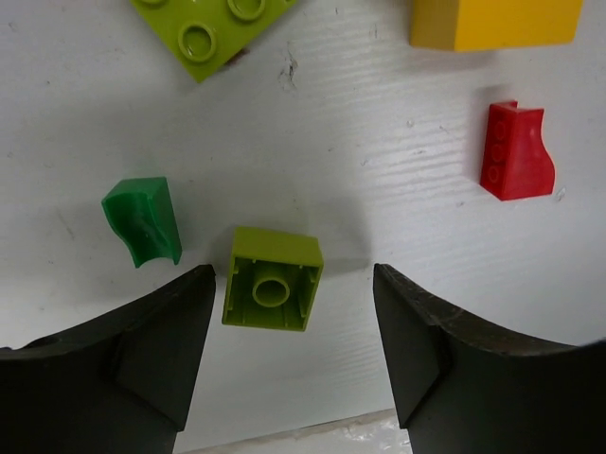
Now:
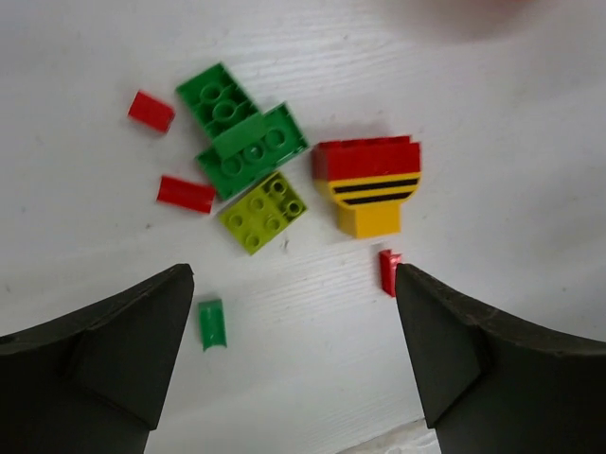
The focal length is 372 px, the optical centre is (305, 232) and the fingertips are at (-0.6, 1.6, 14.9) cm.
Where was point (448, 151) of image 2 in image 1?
out of view
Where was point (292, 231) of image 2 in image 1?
[305, 39]
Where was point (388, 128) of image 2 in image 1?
out of view
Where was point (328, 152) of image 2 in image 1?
out of view
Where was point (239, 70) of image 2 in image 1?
out of view
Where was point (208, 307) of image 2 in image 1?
[142, 190]
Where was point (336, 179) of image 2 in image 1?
out of view
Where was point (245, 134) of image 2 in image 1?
out of view
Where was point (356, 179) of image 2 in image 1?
out of view
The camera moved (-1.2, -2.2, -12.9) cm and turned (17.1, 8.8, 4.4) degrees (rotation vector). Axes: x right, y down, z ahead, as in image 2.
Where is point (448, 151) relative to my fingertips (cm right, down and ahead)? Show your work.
Match in image 1: out of view, so can't triangulate
Depth by eye ≈ 27.7 cm
Right of the camera = (x − centre x) × depth / focal length = (448 − 305) × 27.7 / 372 = 10.6 cm
Down from the camera = (y − centre y) × depth / focal length = (151 − 232) × 27.7 / 372 = -6.0 cm
From the fingertips = (right, down, depth) − fingertips = (10.6, -6.0, 27.7) − (-0.6, 1.6, 14.9) = (11.2, -7.6, 12.8) cm
Is that point where the fingertips would close? no
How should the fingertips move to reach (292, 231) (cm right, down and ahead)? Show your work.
Match in image 1: (305, 39)
Lens distortion: small
Without the rotation = (305, 39) rotated by (-17.1, -8.8, -4.4) degrees = (240, 165)
Parallax in y = 165 − 231 = -66 px
Pixels from centre = 165 − 232 = -67 px
Depth = (focal length × move down − pixels from centre × move ahead) / parallax = (372 × (-2.2) − (-67) × (-12.9)) / (-66) = (-818.4 − 864.3) / (-66) = -1682.7 / (-66) = 25.5 cm
Right of the camera = (x − centre x) × depth / focal length = (292 − 305) × 25.5 / 372 = -0.9 cm
Down from the camera = (y − centre y) × depth / focal length = (231 − 232) × 25.5 / 372 = -0.1 cm
From the fingertips = (right, down, depth) − fingertips = (-0.9, -0.1, 25.5) − (-0.6, 1.6, 14.9) = (-0.3, -1.7, 10.6) cm
Is that point where the fingertips would close? no
